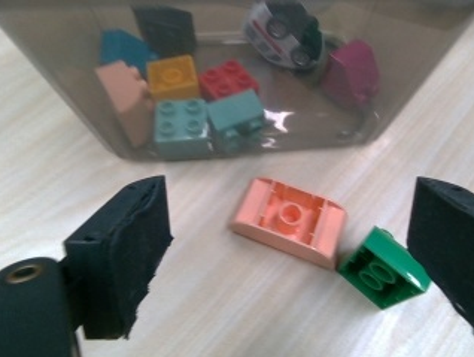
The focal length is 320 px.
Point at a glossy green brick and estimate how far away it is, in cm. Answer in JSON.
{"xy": [382, 268], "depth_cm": 15.7}
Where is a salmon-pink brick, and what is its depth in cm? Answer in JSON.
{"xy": [288, 220], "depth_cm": 18.3}
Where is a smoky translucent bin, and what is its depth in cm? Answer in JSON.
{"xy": [57, 67], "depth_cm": 13.8}
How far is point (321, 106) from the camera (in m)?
0.181
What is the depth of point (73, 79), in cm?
14.6
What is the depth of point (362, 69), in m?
0.156
